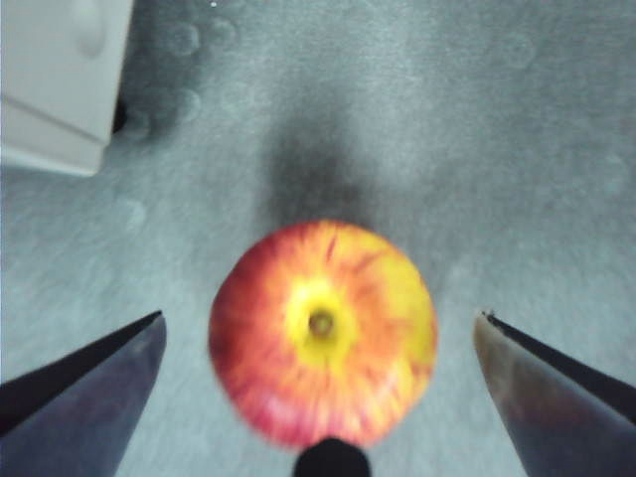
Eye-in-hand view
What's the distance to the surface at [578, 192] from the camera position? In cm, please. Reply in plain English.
Around 20 cm.

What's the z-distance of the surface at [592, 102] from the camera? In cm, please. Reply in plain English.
Roughly 20 cm from the viewpoint.

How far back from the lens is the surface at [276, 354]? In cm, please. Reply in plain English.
About 13 cm.

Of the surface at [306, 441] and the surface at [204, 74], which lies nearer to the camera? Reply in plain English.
Going with the surface at [306, 441].

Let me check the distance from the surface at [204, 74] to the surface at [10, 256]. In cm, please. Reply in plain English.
Close to 12 cm.

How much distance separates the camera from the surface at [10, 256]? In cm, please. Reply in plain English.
21 cm from the camera.

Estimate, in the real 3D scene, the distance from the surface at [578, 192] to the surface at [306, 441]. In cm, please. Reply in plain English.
That's roughly 16 cm.

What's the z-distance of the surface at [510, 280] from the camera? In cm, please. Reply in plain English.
Maybe 20 cm.

